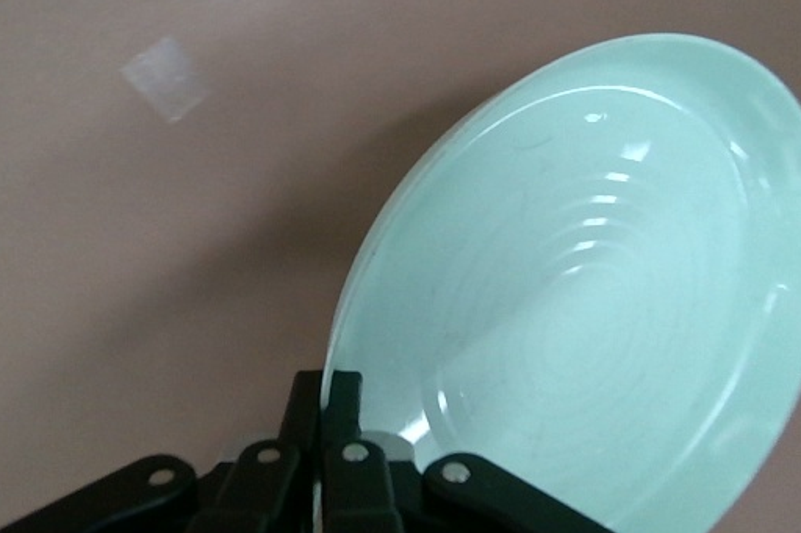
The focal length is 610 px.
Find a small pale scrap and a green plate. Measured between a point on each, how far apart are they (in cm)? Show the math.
Small pale scrap: at (161, 74), depth ≈ 24.6 cm
Green plate: at (585, 297), depth ≈ 19.0 cm
Offset across the image ≈ 17.2 cm
Depth offset = 24.6 − 19.0 = 5.6 cm
Total distance = √(offset across the image² + depth offset²) = √(17.2² + 5.6²) = 18.1 cm
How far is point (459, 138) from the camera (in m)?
0.15
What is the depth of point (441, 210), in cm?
16.2
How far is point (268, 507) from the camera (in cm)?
9.8
